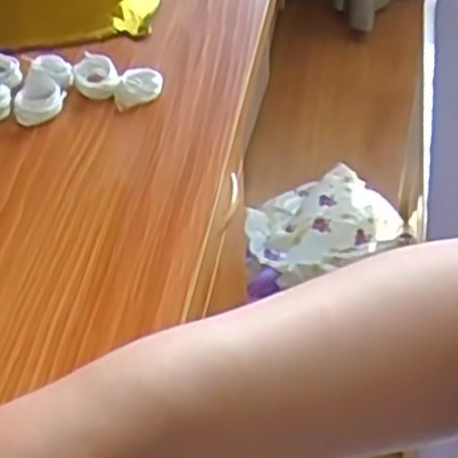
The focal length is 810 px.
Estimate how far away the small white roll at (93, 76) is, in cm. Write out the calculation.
Edge pixels: (95, 53), (95, 100)
Actual size ~ 3.0 cm
Size in pixels = 100 - 53 = 47 px
Distance from the camera = focal length * actual size / size in pixels = 810 * 3.0 / 47 = 51.7 cm
